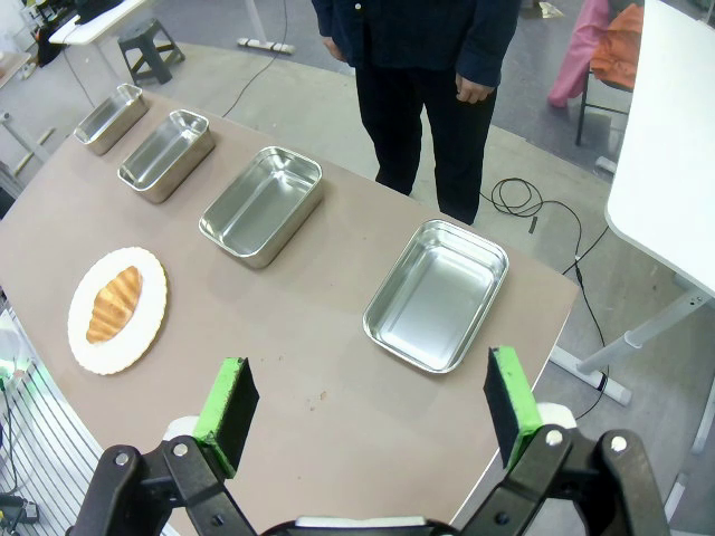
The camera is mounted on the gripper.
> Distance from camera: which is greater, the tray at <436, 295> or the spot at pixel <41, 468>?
the spot at pixel <41, 468>
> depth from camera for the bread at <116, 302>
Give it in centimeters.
55.5 cm
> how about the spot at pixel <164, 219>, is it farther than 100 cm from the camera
no
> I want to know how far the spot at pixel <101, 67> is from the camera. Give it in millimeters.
2782 mm
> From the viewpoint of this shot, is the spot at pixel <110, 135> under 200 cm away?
yes
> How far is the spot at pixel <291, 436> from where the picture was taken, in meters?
0.477 m
